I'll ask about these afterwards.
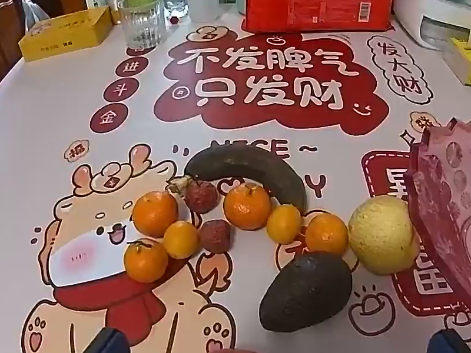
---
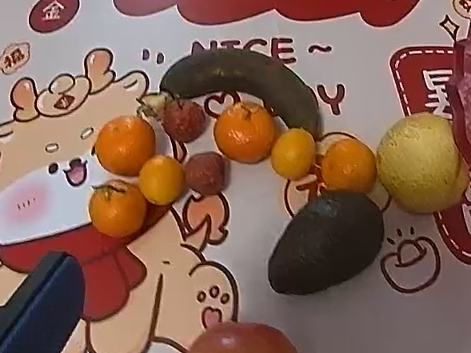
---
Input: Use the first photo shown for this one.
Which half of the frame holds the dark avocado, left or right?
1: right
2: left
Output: 1
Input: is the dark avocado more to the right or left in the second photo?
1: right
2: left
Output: 1
